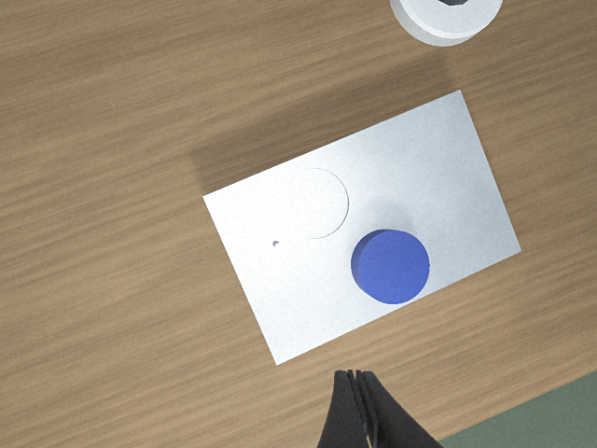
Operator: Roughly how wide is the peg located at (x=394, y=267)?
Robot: 5.1 cm
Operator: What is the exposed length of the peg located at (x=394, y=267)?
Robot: 2.1 cm
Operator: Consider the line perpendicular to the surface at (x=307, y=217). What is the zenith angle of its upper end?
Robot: 0°
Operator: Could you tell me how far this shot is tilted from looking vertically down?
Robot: 8°
